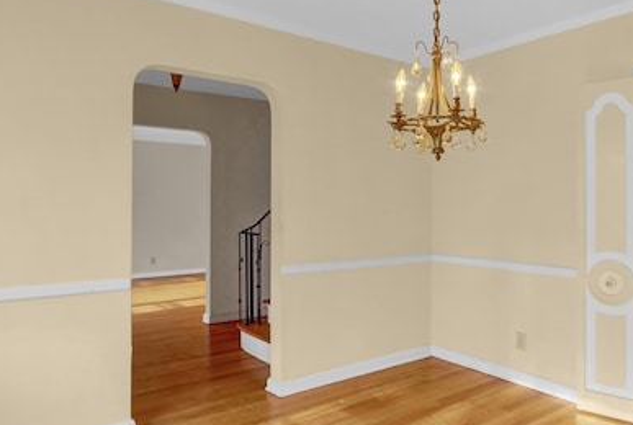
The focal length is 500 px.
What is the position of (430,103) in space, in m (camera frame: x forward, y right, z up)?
(2.25, 0.53, 0.50)

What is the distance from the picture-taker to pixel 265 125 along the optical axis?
6.85 m

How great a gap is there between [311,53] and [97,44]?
1.58 metres

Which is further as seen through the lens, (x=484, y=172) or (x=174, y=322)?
(x=174, y=322)

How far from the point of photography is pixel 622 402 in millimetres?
3234

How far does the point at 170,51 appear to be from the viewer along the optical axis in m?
3.54

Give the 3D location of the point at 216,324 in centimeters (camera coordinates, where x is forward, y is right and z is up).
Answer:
(645, -119, -137)

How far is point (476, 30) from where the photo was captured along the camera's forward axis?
3936 millimetres

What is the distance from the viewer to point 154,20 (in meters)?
3.48

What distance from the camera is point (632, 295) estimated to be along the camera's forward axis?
3184mm

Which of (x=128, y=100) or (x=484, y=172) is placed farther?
(x=484, y=172)

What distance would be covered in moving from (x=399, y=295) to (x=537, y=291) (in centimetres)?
128

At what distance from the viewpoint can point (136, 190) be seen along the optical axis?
10.3 m

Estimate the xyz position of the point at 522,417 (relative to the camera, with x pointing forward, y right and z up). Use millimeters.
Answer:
(3396, 1446, -1437)

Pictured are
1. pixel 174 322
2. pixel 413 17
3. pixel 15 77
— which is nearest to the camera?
pixel 15 77

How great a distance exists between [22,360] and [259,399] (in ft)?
5.22

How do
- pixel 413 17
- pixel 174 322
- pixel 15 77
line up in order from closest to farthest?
pixel 15 77
pixel 413 17
pixel 174 322

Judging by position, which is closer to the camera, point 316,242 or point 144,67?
point 144,67

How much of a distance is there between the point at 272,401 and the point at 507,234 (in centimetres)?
232

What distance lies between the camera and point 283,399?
3944mm

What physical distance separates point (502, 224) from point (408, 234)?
927 mm

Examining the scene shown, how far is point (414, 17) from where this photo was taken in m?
3.73

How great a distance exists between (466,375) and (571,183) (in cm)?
187
